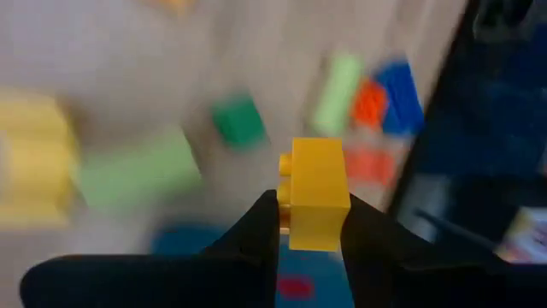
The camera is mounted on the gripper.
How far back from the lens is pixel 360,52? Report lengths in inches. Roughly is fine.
Its depth is about 9 inches.
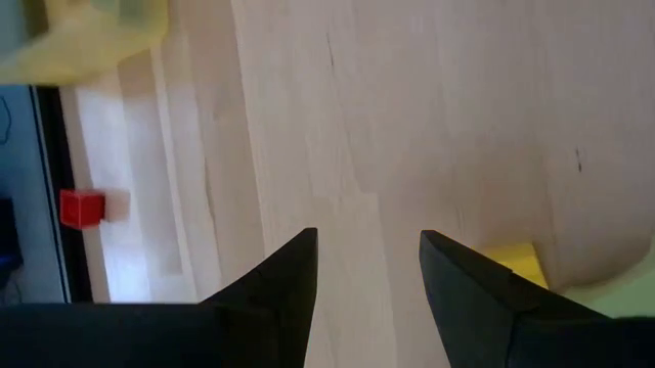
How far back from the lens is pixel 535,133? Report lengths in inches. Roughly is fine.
Its depth is about 7 inches.
